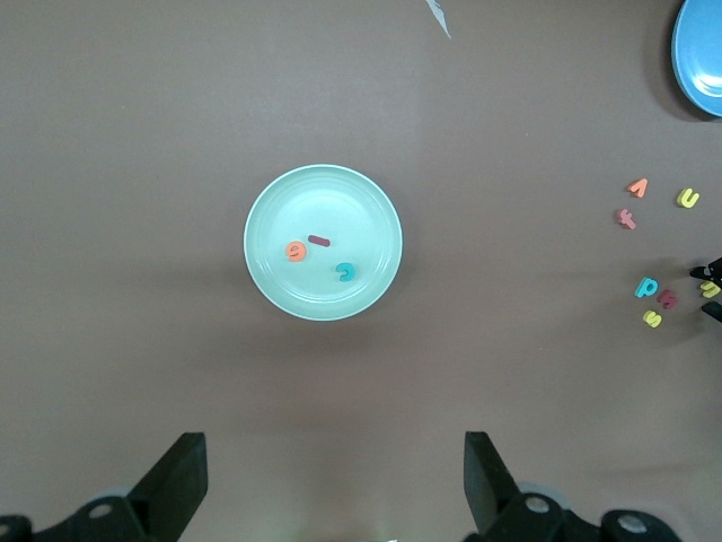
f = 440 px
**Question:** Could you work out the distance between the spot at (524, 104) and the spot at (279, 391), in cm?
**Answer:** Roughly 51 cm.

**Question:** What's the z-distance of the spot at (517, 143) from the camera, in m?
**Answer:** Around 0.58 m.

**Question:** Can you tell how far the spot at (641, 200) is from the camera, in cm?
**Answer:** It's roughly 62 cm from the lens.

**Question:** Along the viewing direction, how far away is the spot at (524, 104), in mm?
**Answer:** Around 566 mm.

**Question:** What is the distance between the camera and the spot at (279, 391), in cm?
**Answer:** 61 cm, roughly.

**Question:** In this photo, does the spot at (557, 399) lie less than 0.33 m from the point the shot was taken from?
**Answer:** no

